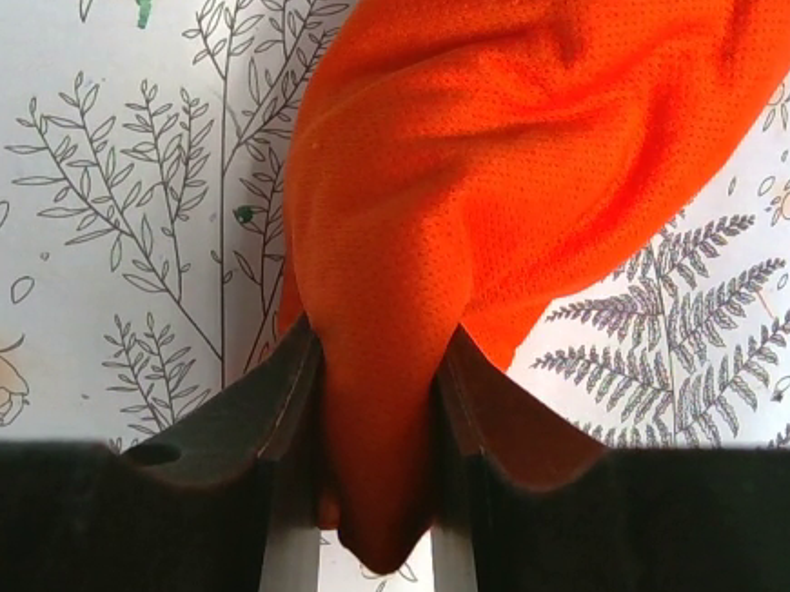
Which way, and how far, should the hand shift sideways to be centered on the orange cloth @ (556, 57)? Answer in mm.
=> 31 mm right
tcp to the orange cloth along the approach axis, how far
Answer in mm.
=> 23 mm
